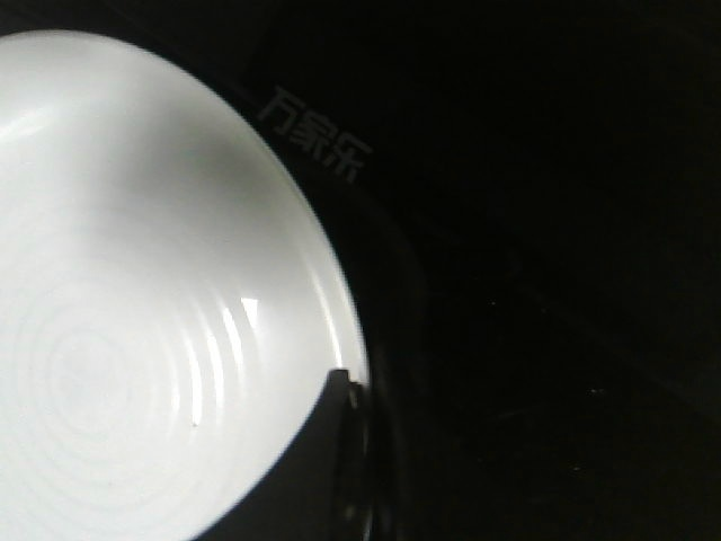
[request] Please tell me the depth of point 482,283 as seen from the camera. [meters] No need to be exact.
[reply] 0.17
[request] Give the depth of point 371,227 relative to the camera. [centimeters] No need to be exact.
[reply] 17
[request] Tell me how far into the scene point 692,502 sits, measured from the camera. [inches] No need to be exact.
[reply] 7
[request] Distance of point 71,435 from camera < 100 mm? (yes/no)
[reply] No.
